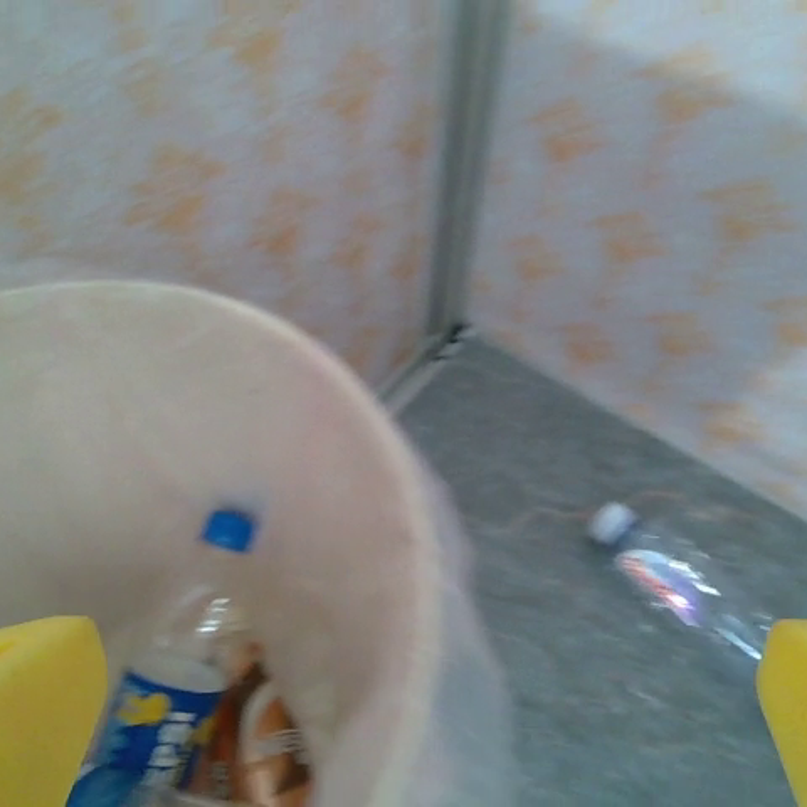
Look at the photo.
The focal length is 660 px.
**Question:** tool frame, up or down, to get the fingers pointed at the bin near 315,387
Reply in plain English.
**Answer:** To aim directly at the bin near 315,387, the end effector must shift, in its own frame, down.

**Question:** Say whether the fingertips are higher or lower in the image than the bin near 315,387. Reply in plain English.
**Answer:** The fingertips are lower in the image.

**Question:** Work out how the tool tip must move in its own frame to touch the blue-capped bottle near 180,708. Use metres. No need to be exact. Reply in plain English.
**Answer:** The hand-frame displacement from the fingertips to the blue-capped bottle near 180,708 is 0.14 m to the left, 0.24 m down and 0.18 m forward.

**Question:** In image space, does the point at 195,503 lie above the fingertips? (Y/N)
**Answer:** Y.

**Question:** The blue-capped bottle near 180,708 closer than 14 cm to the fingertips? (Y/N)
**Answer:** N

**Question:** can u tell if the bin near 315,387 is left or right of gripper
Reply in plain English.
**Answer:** Relative to the end effector, the bin near 315,387 falls on the left.

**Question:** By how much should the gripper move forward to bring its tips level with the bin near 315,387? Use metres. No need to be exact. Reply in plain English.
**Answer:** The approach-axis offset between the TCP and the bin near 315,387 is 0.18 m.

